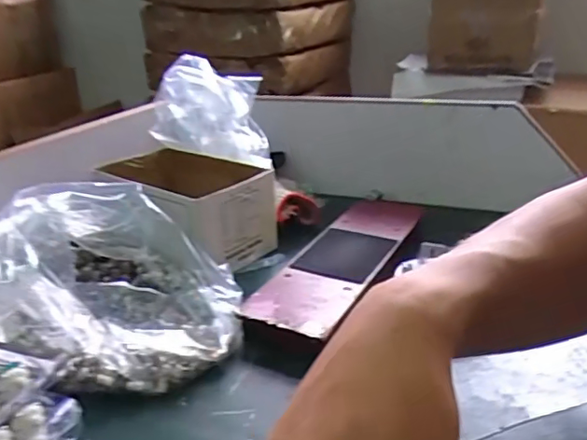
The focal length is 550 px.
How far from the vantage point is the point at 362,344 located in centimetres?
25.3

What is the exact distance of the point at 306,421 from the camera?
0.24 m

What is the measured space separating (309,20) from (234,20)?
32.5 cm

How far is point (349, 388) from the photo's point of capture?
24.0cm

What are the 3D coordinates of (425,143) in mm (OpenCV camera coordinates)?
(189, -111, 802)

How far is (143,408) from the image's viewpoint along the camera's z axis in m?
0.39

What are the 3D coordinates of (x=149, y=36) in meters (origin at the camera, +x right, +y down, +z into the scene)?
(-0.388, -0.495, 1.480)

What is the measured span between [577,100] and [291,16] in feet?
2.45

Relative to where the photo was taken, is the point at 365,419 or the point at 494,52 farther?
the point at 494,52

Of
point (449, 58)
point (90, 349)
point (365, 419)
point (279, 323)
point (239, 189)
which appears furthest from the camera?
point (449, 58)

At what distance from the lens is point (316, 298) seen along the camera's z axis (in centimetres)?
48.0

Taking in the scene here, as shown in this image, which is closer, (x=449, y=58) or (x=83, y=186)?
(x=83, y=186)

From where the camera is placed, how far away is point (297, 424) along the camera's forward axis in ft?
0.79

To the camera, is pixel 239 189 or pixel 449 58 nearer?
pixel 239 189

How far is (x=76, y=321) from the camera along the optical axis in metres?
0.40

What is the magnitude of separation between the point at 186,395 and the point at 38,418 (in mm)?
122

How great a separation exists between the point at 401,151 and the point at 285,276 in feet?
1.21

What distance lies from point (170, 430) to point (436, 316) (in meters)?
0.22

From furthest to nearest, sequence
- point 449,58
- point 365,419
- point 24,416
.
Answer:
point 449,58, point 24,416, point 365,419

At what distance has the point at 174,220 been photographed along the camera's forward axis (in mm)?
512

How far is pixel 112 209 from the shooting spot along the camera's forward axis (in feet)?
1.75

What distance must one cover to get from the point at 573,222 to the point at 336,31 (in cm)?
183.1

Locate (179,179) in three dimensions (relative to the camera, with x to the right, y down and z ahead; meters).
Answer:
(-0.142, -0.051, 0.684)
